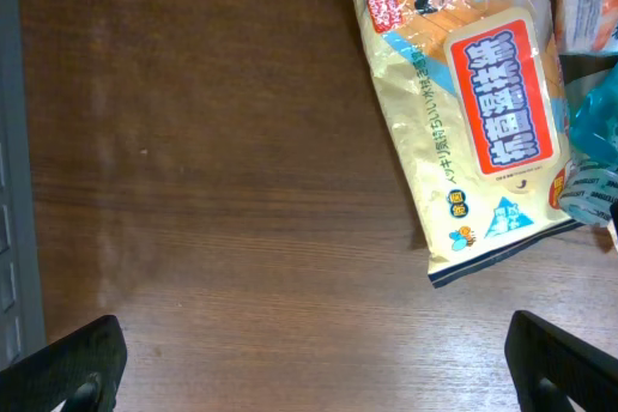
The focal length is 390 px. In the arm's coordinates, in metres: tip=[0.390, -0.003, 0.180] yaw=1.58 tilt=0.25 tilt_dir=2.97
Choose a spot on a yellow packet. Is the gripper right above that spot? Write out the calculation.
Yellow packet: at (456, 34)
Where the gripper would land: (304, 189)
Error right in the picture ≈ 0.091 m
Error up in the picture ≈ 0.102 m
Picture right, in the arm's axes = (cos(yaw), sin(yaw)) = (cos(1.58), sin(1.58)) = (-0.009, 1.000)
Picture up, in the arm's axes = (-sin(yaw), cos(yaw)) = (-1.000, -0.009)
Move = error right × picture right + error up × picture up = 0.091 × (-0.009, 1.000) + 0.102 × (-1.000, -0.009) = (-0.103, 0.090) m
Target = tip + move = (0.390, -0.003) + (-0.103, 0.090) = (0.287, 0.087) m
Distance to move = √((-0.103)² + 0.090²) = 0.137 m
Lined up (within 0.02 m)? 0.137 ≥ 0.02, so no
